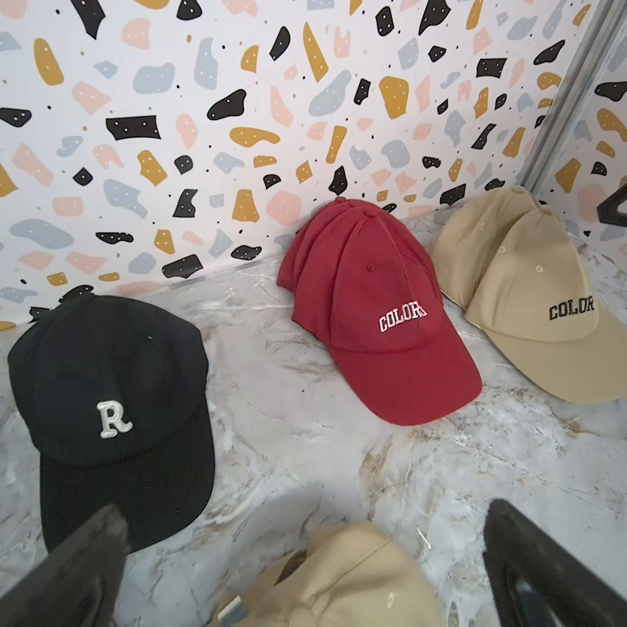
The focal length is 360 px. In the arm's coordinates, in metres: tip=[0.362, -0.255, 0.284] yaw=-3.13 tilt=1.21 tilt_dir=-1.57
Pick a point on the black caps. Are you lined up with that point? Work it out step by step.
Black caps: pixel (112, 394)
Where the gripper would land if it went straight down: (296, 606)
Offset right in the image ≈ -0.169 m
Offset up in the image ≈ 0.149 m
Image right, in the arm's axes = (cos(yaw), sin(yaw)) = (cos(-3.13), sin(-3.13)) = (-1.000, -0.012)
Image up, in the arm's axes = (-sin(yaw), cos(yaw)) = (0.012, -1.000)
Move = offset right × image right + offset up × image up = -0.169 × (-1.000, -0.012) + 0.149 × (0.012, -1.000) = (0.171, -0.147) m
Target = tip + move = (0.362, -0.255) + (0.171, -0.147) = (0.533, -0.402) m
Length of the move = √(0.171² + (-0.147)²) = 0.225 m
Lined up (within 0.02 m)? 0.225 ≥ 0.02, so no
